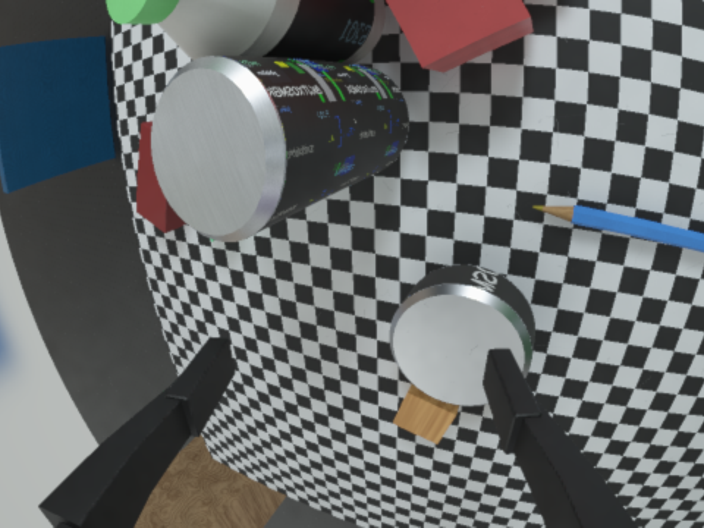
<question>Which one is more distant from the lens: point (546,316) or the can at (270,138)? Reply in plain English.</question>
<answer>Point (546,316) is more distant.</answer>
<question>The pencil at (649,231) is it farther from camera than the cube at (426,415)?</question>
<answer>No</answer>
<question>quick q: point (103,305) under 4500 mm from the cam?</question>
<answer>Yes</answer>
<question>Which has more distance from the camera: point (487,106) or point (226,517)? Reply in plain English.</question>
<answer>That would be point (226,517).</answer>
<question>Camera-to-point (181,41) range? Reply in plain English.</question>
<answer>Somewhere near 123 mm.</answer>
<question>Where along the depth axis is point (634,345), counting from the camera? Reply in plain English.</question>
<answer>194 mm or so.</answer>
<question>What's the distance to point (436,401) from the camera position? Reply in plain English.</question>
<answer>It's about 239 mm away.</answer>
